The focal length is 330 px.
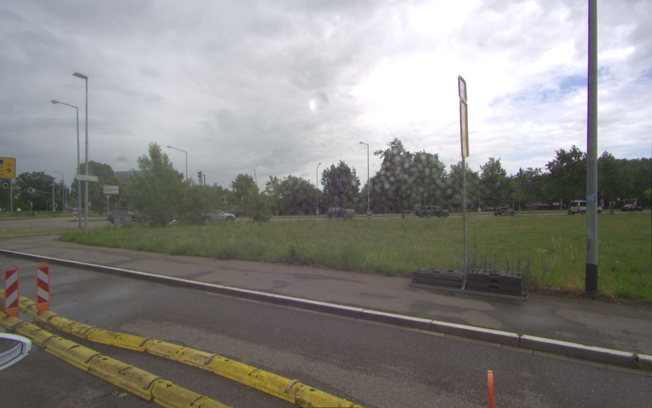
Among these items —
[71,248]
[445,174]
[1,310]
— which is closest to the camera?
[71,248]

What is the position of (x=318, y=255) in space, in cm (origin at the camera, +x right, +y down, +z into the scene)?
(-21, 115, 878)

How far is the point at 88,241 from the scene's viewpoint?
46.6 ft

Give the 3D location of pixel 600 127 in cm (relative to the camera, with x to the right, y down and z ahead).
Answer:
(419, -122, 510)

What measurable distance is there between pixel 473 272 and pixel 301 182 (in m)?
66.4

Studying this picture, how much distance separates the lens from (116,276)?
7957 millimetres

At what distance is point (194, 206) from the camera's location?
2578 cm

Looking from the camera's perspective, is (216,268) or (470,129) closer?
(470,129)

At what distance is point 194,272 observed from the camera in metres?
7.84

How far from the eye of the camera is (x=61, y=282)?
7.22 m

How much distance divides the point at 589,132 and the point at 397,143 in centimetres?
4109

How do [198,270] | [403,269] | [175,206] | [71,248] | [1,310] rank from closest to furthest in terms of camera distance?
[403,269] → [198,270] → [71,248] → [1,310] → [175,206]

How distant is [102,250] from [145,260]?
154 inches

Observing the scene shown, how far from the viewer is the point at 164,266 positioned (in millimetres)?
8703

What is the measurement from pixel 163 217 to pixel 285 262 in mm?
19106

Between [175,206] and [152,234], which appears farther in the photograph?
[175,206]

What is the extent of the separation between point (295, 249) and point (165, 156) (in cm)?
2106

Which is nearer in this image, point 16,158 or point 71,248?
point 71,248

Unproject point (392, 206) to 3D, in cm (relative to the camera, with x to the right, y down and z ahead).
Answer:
(1561, -95, 7869)

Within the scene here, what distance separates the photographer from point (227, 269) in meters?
8.14

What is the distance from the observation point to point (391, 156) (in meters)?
44.9

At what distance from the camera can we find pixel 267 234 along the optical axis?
16997mm

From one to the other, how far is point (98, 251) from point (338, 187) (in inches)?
2254
